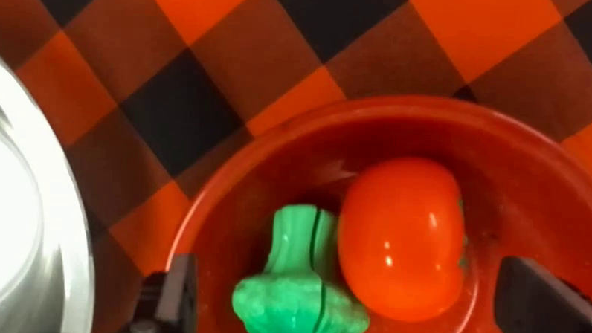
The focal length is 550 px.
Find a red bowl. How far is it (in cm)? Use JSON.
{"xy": [542, 216], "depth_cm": 19.8}
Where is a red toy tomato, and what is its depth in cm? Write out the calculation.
Pixel: (400, 218)
Endpoints: (401, 158), (401, 320)
Span in the image = 320 - 158 = 162 px
Actual span ≈ 5.8 cm
Depth = focal length × actual span / span in the image = 550 × 5.8 / 162 = 19.7 cm
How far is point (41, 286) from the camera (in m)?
0.239
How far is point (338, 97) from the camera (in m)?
0.223
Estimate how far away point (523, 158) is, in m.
0.174
